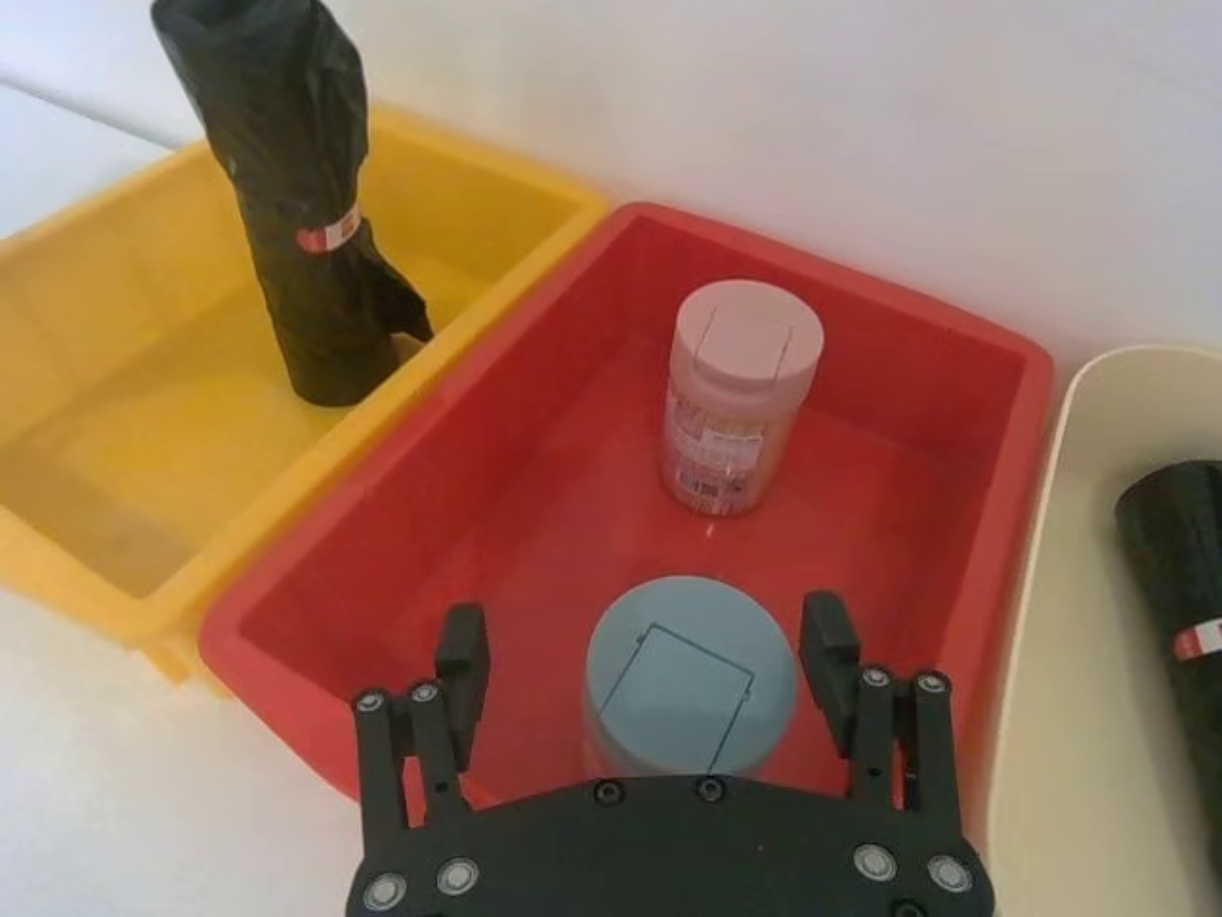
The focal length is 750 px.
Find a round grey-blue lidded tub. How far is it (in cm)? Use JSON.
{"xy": [688, 698], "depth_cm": 16.9}
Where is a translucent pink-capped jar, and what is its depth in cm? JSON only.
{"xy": [736, 392], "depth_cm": 24.4}
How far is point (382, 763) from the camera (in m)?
0.138
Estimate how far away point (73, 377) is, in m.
0.318
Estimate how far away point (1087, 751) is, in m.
0.253
